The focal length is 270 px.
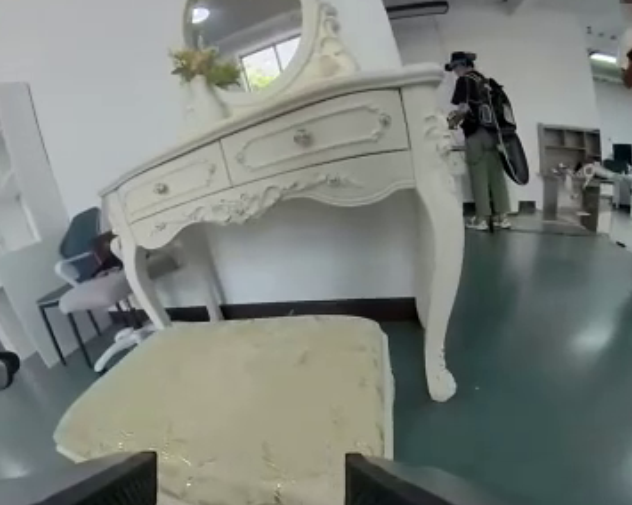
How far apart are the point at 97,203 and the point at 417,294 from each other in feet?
5.507

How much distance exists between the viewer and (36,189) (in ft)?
3.728

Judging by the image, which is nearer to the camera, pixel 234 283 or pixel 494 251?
pixel 234 283

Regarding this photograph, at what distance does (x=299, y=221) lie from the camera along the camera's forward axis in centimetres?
106.5

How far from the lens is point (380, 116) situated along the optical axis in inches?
20.50

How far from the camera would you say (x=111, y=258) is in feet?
3.358

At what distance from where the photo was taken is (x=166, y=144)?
1070 mm

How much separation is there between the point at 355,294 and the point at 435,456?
0.677 meters

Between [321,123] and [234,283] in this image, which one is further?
[234,283]

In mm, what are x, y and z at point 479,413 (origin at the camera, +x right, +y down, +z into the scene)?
(436, 368, 576)

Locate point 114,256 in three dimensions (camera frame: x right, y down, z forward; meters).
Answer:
(-0.903, -0.026, 1.025)

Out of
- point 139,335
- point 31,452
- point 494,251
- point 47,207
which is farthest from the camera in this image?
point 494,251

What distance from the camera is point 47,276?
1.119m

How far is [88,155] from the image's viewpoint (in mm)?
1170

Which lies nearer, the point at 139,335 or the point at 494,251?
the point at 139,335

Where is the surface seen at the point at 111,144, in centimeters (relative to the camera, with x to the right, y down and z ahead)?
(-97.4, -61.2, 112.3)

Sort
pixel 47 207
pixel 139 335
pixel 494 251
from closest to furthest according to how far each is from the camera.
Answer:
pixel 139 335 → pixel 47 207 → pixel 494 251

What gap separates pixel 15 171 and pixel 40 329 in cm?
99.6

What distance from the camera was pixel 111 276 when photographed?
33.89 inches

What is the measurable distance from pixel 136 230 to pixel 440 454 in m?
1.020

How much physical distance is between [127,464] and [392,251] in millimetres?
1027

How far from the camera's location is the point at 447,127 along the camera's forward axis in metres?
0.519

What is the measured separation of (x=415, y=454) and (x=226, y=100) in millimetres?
1225
